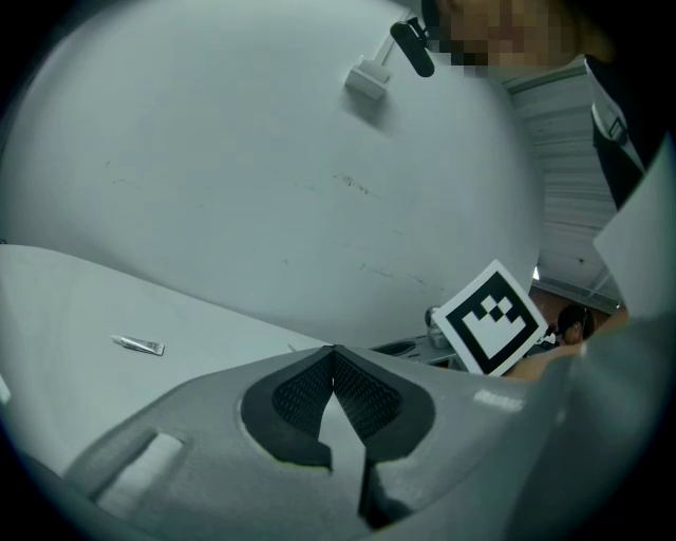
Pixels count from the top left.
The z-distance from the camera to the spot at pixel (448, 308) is 9.5 cm.
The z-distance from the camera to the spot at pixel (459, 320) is 8.7 cm.
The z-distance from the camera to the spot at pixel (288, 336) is 27.4 cm.
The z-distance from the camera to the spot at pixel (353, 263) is 33.1 cm.
